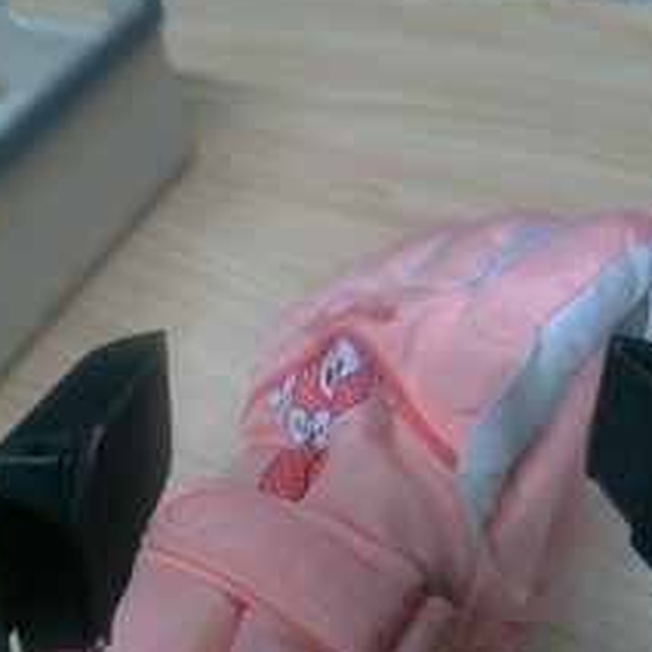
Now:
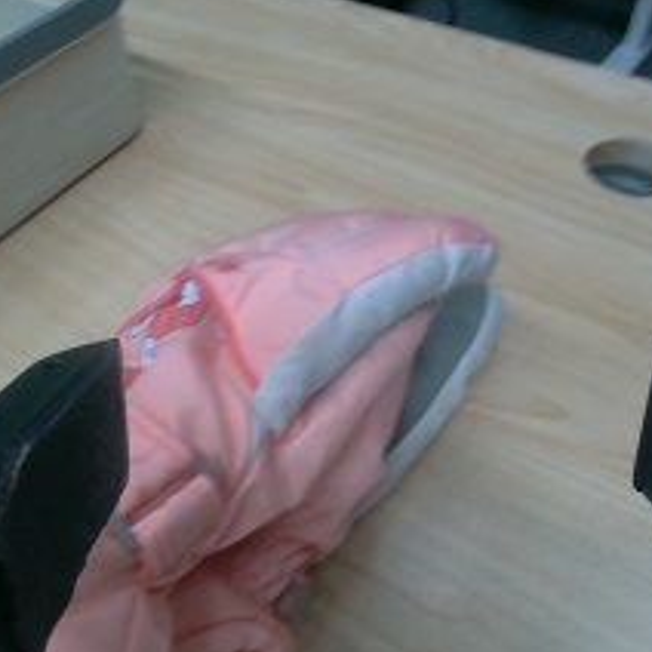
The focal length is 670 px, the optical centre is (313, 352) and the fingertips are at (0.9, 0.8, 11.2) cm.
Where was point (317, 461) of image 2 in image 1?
[543, 538]
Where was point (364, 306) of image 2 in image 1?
[561, 342]
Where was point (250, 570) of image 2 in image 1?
out of view
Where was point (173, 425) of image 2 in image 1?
[383, 534]
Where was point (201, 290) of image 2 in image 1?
[359, 350]
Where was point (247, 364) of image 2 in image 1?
[436, 435]
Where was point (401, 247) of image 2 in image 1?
[585, 262]
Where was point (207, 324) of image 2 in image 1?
[376, 393]
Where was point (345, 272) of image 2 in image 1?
[528, 303]
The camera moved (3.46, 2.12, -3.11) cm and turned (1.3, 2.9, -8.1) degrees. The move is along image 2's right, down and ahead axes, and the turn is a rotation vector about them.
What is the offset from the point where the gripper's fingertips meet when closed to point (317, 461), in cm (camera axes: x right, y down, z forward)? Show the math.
Same point in image 1: (543, 538)
Lens distortion: small
Corrected for the turn = (543, 538) rotated by (-1.3, -2.9, 8.1) degrees = (478, 580)
Shift in x = 478 - 317 = 161 px
Pixels from centre = 478 - 313 = 165 px
Depth = (focal length × move right - pixels from centre × move ahead) / shift = (670 × 3.46 - 165 × (-3.11)) / 161 = (2318.2 - (-513.15)) / 161 = 2831.35 / 161 = 17.6 cm
Right of the camera = (x - centre x) × depth / focal length = (317 - 313) × 17.6 / 670 = 0.1 cm
Down from the camera = (y - centre y) × depth / focal length = (461 - 352) × 17.6 / 670 = 2.9 cm
Offset = (right, down, depth) - fingertips = (0.1, 2.9, 17.6) - (0.9, 0.8, 11.2) = (-0.8, 2.1, 6.4) cm
Between the fingers? no
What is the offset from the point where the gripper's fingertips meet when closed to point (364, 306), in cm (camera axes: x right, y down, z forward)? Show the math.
Same point in image 1: (561, 342)
Lens distortion: small
Corrected for the turn = (561, 342) rotated by (-1.3, -2.9, 8.1) degrees = (521, 389)
Shift in x = 521 - 364 = 157 px
Pixels from centre = 521 - 313 = 208 px
Depth = (focal length × move right - pixels from centre × move ahead) / shift = (670 × 3.46 - 208 × (-3.11)) / 157 = (2318.2 - (-646.88)) / 157 = 2965.08 / 157 = 18.9 cm
Right of the camera = (x - centre x) × depth / focal length = (364 - 313) × 18.9 / 670 = 1.4 cm
Down from the camera = (y - centre y) × depth / focal length = (306 - 352) × 18.9 / 670 = -1.3 cm
Offset = (right, down, depth) - fingertips = (1.4, -1.3, 18.9) - (0.9, 0.8, 11.2) = (0.5, -2.1, 7.7) cm
Between the fingers? no
